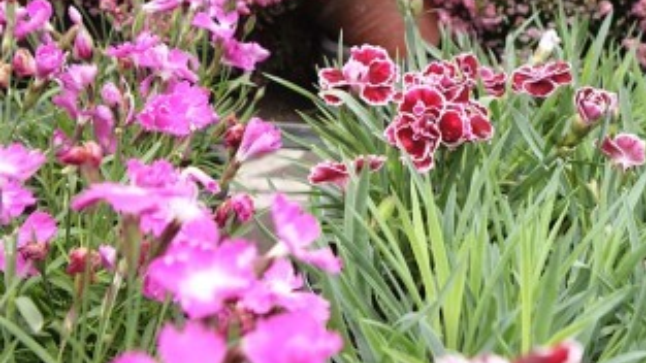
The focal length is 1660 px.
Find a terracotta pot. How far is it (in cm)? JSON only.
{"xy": [370, 17], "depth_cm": 169.8}
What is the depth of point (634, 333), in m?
1.060
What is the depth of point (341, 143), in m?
1.360
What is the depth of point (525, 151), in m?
1.302
